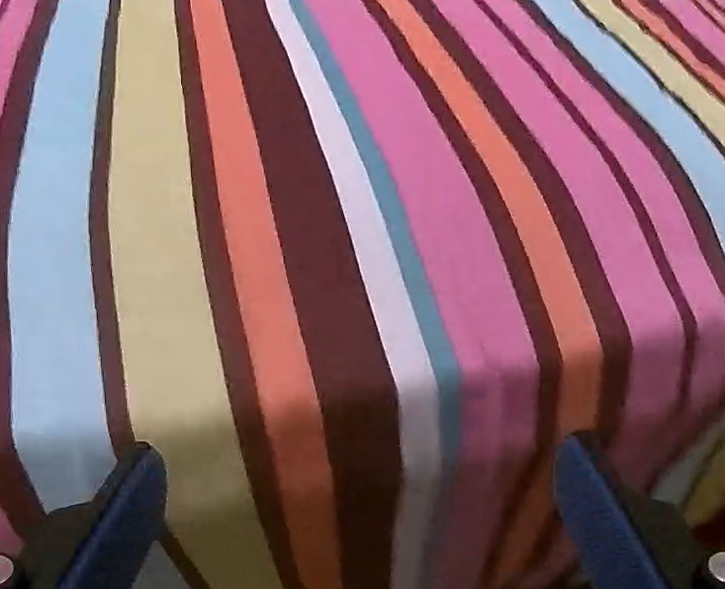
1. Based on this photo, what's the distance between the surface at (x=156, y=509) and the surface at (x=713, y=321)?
About 8.0 inches.
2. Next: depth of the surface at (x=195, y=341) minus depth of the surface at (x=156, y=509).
About 2.9 inches.
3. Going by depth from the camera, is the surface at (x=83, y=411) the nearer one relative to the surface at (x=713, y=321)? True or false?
True.
